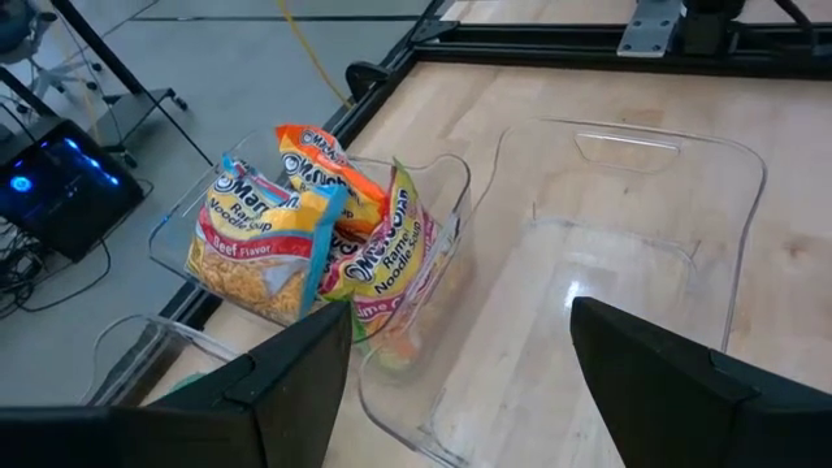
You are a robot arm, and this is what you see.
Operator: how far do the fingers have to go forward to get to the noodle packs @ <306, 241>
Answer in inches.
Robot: 8.3 in.
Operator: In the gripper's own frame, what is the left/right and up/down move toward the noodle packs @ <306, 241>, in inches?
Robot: Left 3.9 in, down 2.3 in.
